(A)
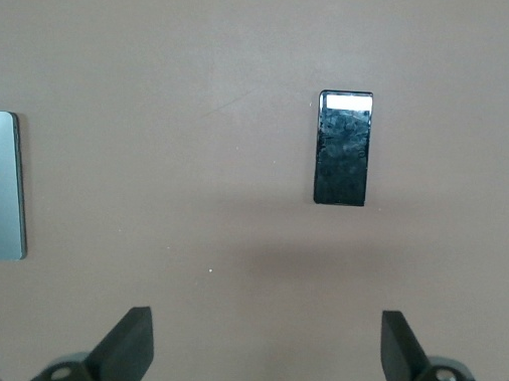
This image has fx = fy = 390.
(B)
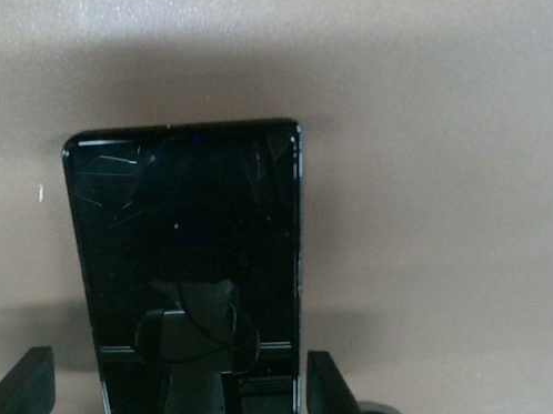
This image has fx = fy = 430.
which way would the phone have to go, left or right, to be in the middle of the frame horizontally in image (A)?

left

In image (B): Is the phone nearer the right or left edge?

left

